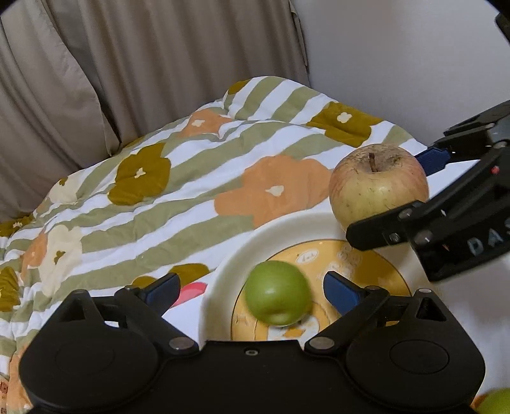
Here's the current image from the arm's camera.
Q: Is the small green apple seen at (277, 289) more than 30 mm wide, edge to edge?
A) No
B) Yes
A: B) Yes
Q: Depth estimate for the larger red-yellow apple seen at (378, 178), please.
A) 120 mm
B) 215 mm
C) 67 mm
A: A) 120 mm
Q: Which one is more in the foreground, the small green apple seen at (277, 289) or the flowered striped quilt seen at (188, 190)?
A) the small green apple
B) the flowered striped quilt
A: A) the small green apple
